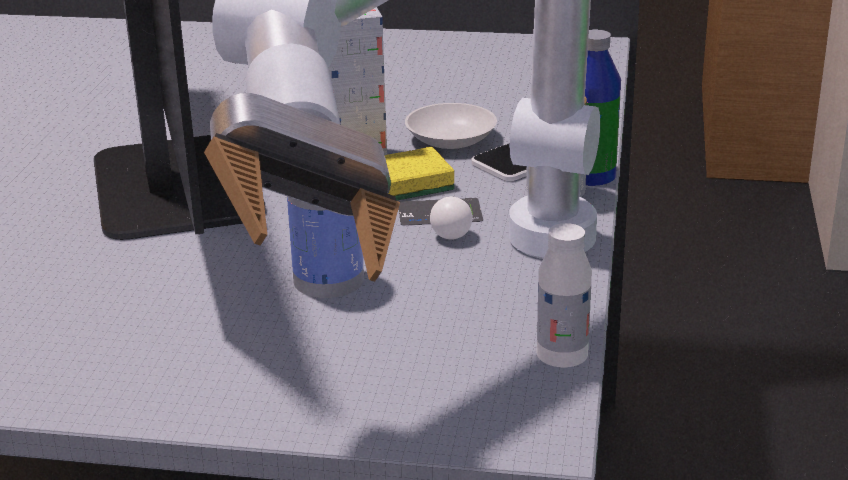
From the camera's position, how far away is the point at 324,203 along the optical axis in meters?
0.858

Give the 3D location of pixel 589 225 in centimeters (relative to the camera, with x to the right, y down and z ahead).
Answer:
(16.1, -1.4, 129.3)

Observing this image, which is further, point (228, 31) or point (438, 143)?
point (438, 143)

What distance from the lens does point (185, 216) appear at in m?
1.373

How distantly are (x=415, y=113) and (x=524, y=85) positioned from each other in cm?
19.7

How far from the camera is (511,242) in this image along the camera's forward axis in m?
1.320

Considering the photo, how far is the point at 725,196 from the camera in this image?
2785 millimetres

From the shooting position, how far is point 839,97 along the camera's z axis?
2.468 m

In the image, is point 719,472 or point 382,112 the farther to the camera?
point 719,472

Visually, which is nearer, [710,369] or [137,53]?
[137,53]

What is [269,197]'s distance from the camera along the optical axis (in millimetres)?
1430

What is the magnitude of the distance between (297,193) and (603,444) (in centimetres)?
129.9

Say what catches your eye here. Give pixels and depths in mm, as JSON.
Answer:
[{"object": "bowl", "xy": [450, 124], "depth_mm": 1579}, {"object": "monitor", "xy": [158, 184], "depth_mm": 1420}]

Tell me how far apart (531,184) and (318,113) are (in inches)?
18.64

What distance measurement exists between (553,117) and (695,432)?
97.2cm

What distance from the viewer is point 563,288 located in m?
1.096

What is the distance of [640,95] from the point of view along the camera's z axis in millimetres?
3280

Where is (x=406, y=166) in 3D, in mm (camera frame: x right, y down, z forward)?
(-19, -79, 1433)
